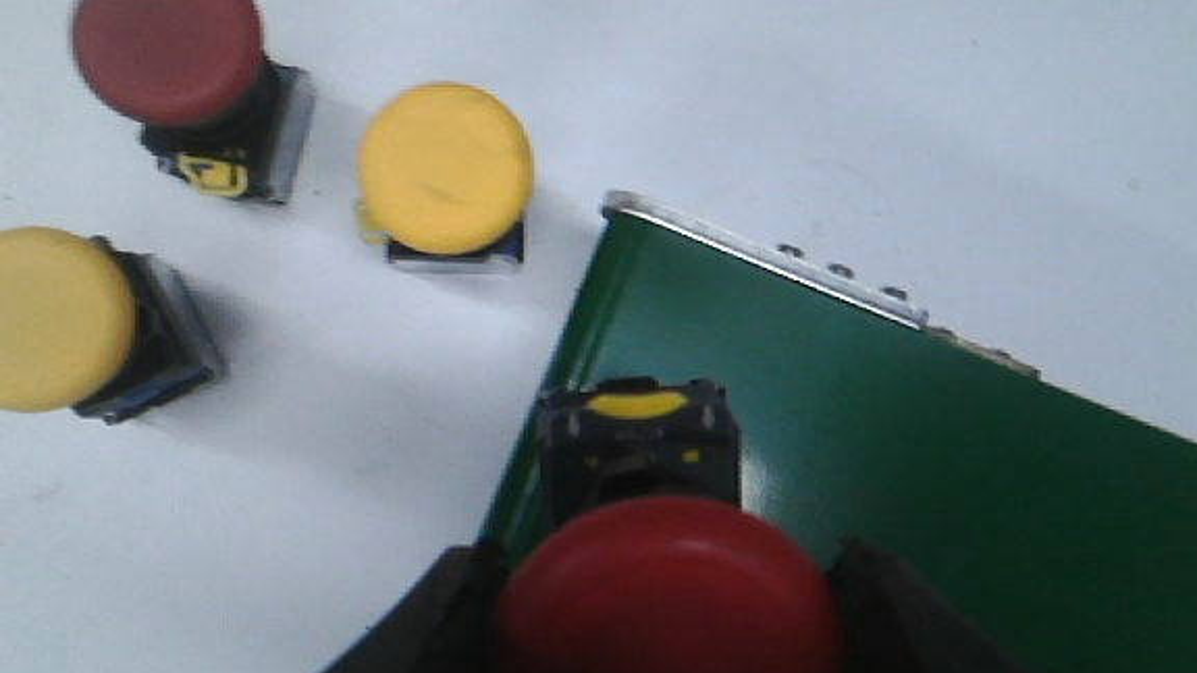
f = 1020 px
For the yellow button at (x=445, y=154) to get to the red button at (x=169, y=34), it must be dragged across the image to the left.
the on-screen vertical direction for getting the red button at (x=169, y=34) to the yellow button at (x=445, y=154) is down
